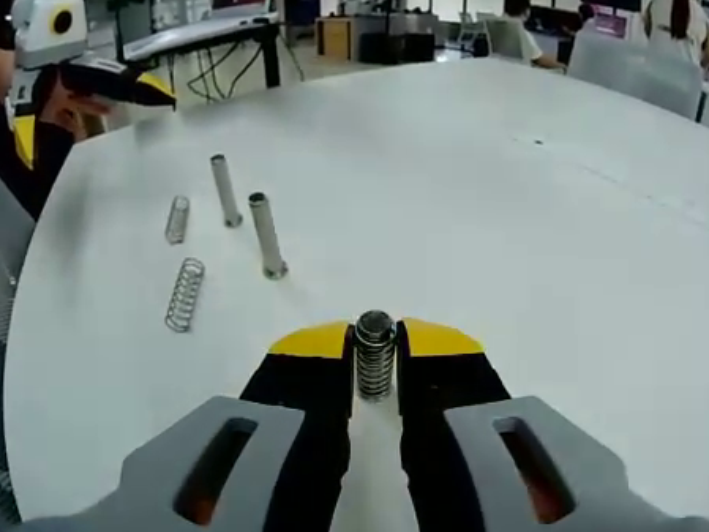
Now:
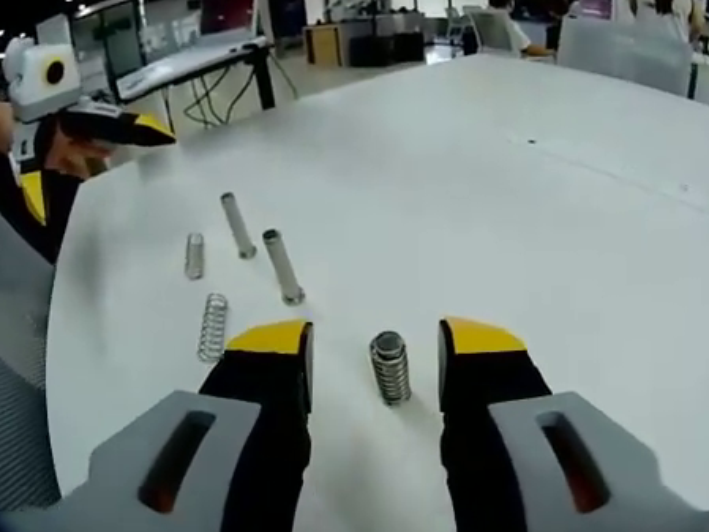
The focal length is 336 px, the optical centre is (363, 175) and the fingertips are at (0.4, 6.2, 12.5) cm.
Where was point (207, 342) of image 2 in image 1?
[176, 309]
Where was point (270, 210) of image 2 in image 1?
[264, 181]
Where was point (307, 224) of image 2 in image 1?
[298, 198]
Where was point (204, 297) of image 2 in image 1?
[180, 262]
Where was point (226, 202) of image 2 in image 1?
[216, 165]
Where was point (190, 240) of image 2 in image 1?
[175, 204]
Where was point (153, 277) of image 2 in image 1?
[135, 237]
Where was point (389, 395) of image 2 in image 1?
[368, 386]
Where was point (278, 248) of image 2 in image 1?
[264, 216]
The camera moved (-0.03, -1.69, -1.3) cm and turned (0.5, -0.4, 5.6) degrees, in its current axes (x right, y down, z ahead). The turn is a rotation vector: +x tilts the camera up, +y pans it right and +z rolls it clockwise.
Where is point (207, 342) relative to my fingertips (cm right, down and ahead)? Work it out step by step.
In image 1: (176, 309)
Lens distortion: too large to triangulate
Depth ≈ 18.7 cm
Right of the camera ≈ -10.4 cm
Down from the camera ≈ 11.2 cm
Offset = (right, down, depth) - fingertips = (-10.4, 11.2, 18.7) - (0.4, 6.2, 12.5) = (-10.8, 5.0, 6.2) cm
Would closing now pinch that exact spot? no
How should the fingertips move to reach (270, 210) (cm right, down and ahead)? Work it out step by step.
In image 1: (264, 181)
Lens distortion: too large to triangulate
Depth ≈ 33.2 cm
Right of the camera ≈ -9.4 cm
Down from the camera ≈ 3.6 cm
Offset = (right, down, depth) - fingertips = (-9.4, 3.6, 33.2) - (0.4, 6.2, 12.5) = (-9.8, -2.6, 20.7) cm
Would closing now pinch that exact spot? no
